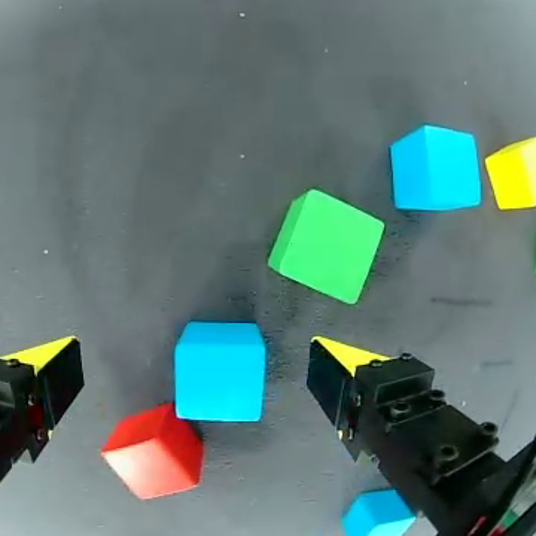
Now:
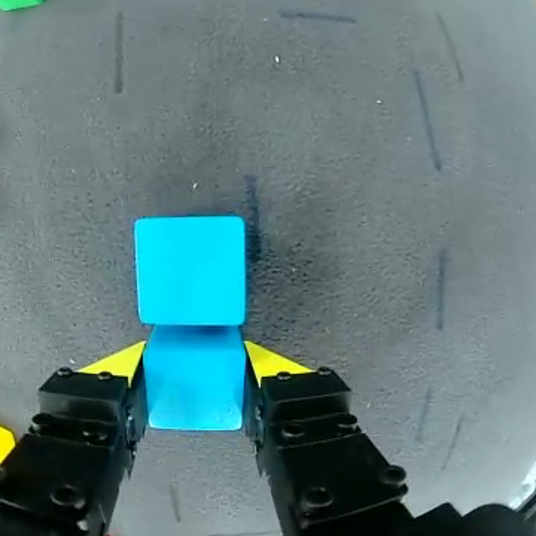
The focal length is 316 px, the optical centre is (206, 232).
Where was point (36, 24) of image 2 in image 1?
[321, 326]
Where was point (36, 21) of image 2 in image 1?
[321, 320]
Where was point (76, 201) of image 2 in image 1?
[319, 488]
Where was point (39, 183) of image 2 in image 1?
[293, 477]
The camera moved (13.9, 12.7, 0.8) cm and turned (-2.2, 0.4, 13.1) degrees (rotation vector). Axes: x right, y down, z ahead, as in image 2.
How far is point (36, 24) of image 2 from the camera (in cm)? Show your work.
In image 1: (321, 326)
Lens distortion: too large to triangulate
Estimated depth ≈ 11.5 cm
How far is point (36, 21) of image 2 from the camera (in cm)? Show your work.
In image 1: (321, 320)
Lens distortion: too large to triangulate
Estimated depth ≈ 11.5 cm
